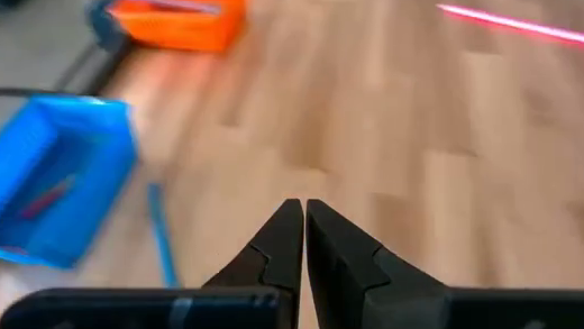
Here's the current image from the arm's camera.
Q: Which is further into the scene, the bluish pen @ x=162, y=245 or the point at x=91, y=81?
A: the point at x=91, y=81
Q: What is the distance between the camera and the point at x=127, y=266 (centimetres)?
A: about 28.8 cm
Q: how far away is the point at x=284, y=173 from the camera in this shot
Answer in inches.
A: about 12.8 in
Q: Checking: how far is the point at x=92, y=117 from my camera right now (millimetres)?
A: about 339 mm
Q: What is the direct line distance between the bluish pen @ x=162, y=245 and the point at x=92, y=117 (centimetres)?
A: about 14.8 cm
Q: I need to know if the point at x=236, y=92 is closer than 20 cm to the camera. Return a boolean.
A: false
